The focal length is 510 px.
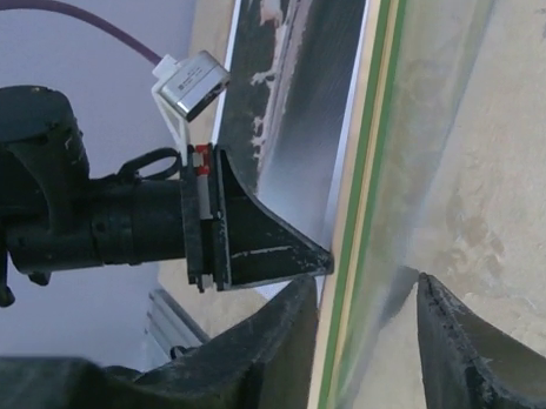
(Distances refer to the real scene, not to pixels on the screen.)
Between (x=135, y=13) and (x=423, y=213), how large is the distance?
1.982ft

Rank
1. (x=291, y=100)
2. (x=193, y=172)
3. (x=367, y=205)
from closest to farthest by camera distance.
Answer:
(x=193, y=172) → (x=367, y=205) → (x=291, y=100)

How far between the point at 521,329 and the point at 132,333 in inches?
28.02

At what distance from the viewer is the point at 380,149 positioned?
0.374m

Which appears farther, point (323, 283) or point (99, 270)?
point (99, 270)

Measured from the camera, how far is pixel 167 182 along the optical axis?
35.9 cm

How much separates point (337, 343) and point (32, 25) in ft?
1.955

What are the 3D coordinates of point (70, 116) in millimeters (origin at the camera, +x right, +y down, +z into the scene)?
(-112, -50, 312)

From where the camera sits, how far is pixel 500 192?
275 millimetres

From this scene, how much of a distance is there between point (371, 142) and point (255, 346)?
0.306 m

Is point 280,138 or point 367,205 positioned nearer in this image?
point 367,205

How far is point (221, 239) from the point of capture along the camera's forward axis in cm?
35.5

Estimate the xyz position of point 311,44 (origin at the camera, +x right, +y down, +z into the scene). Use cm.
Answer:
(3.6, -14.8, 47.2)

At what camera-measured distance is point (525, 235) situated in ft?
0.848

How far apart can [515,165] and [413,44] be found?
0.427ft

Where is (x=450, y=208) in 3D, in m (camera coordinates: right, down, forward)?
(0.111, 0.003, 0.309)

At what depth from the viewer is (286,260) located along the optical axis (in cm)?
37.5

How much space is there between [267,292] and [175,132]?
0.714 feet

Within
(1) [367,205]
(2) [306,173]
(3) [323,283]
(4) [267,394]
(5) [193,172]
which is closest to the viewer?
(4) [267,394]

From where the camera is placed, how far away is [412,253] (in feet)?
1.106

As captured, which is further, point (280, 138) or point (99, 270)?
point (99, 270)

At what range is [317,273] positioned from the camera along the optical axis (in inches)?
15.28

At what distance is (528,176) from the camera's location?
0.849 ft
